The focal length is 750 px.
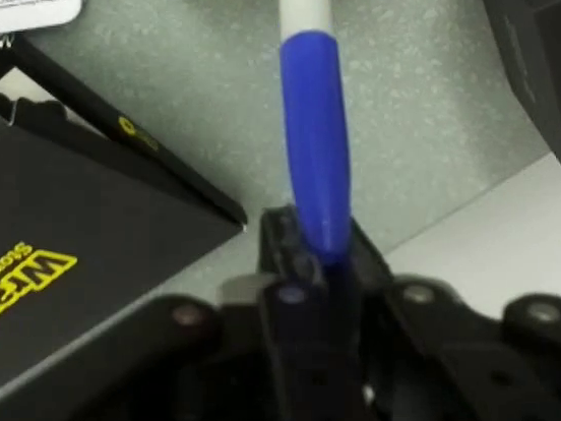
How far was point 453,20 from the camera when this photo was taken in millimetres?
351

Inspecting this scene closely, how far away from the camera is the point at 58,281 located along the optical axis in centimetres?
38.1

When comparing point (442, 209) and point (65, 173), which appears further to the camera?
point (442, 209)

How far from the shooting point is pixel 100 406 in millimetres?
98

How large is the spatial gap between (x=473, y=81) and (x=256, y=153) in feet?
0.365

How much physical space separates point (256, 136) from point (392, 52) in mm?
78

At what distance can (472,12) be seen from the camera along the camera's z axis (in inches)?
13.78

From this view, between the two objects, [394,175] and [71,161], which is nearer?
[71,161]

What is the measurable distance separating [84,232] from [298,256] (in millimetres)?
228

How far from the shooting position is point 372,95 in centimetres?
37.6

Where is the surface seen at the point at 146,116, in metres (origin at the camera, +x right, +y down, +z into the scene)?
(-0.066, -0.047, 0.363)

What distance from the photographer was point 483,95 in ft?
1.270

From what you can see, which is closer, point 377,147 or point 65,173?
point 65,173

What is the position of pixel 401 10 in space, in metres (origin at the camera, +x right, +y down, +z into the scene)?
(0.054, -0.090, 0.343)

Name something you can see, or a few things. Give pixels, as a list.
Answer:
- marker (307, 23)

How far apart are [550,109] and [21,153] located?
209mm

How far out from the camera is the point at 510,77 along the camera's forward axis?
1.205 ft

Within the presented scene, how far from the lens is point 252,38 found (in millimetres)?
340
